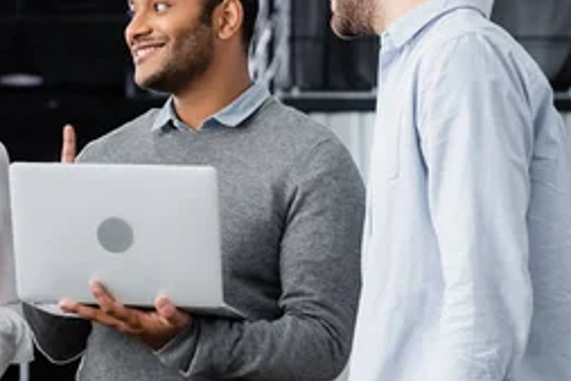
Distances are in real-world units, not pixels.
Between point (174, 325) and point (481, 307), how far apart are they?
0.46 meters

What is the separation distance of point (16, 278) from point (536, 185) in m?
0.68

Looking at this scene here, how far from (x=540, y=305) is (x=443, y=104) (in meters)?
0.25

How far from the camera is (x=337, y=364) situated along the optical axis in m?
2.56

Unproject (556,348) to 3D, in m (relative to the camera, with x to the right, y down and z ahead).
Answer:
(0.30, 0.18, 2.21)

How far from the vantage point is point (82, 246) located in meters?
2.41

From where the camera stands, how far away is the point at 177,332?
2.45 metres

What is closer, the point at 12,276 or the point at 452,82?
the point at 452,82

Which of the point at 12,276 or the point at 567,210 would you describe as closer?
the point at 567,210

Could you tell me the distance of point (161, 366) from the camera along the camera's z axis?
2.59m

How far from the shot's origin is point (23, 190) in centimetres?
240

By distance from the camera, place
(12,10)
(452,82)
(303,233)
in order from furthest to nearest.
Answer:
1. (12,10)
2. (303,233)
3. (452,82)

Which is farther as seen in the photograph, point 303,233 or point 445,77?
point 303,233

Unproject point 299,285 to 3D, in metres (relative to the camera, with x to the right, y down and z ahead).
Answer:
(0.02, 0.12, 2.55)

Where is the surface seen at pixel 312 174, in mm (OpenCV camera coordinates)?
(36, -21, 2619)

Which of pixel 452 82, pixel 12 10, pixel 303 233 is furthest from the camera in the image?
pixel 12 10

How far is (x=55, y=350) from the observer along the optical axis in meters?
2.72

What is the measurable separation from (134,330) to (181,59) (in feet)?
1.51

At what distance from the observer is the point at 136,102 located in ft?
40.4

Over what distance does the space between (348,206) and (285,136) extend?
0.47 ft

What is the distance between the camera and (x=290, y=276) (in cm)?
257

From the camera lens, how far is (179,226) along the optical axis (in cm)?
237

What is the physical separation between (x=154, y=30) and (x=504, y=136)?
71cm
